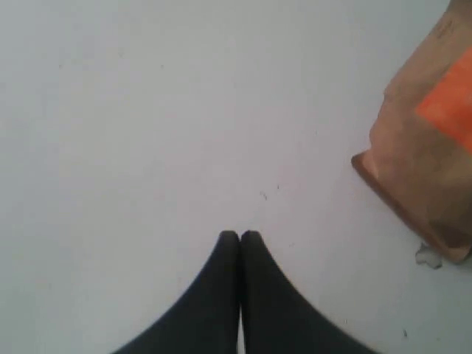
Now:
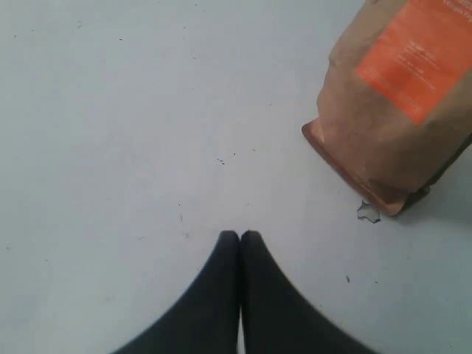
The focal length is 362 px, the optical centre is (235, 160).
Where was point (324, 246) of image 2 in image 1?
[380, 295]
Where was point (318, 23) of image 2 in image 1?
[367, 40]
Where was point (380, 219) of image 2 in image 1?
[441, 265]
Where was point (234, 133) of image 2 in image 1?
[281, 165]
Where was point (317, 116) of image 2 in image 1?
[369, 147]
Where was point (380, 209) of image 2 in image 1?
[443, 254]
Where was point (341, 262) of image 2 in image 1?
[399, 314]
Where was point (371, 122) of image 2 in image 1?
[434, 165]
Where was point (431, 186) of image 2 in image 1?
out of view
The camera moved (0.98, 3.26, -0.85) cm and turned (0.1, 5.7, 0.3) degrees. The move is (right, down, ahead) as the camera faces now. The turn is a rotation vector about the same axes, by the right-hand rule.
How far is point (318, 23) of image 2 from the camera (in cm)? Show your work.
In image 1: (367, 40)
Lens distortion: small
Without the rotation = (367, 40) rotated by (-0.1, -5.7, -0.3) degrees = (327, 44)
Shift in y = 44 - 23 = 21 px
Pixels from centre = 44 - 160 = -116 px
Depth = (focal length * move down - pixels from centre * move ahead) / shift = (362 * 3.26 - (-116) * (-0.85)) / 21 = (1180.12 - 98.6) / 21 = 1081.52 / 21 = 51.5 cm
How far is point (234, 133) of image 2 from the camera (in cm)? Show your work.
In image 1: (281, 165)
Lens distortion: small
Without the rotation = (281, 165) rotated by (-0.1, -5.7, -0.3) degrees = (245, 165)
Shift in y = 165 - 133 = 32 px
Pixels from centre = 165 - 160 = 5 px
Depth = (focal length * move down - pixels from centre * move ahead) / shift = (362 * 3.26 - 5 * (-0.85)) / 32 = (1180.12 - (-4.25)) / 32 = 1184.37 / 32 = 37.0 cm
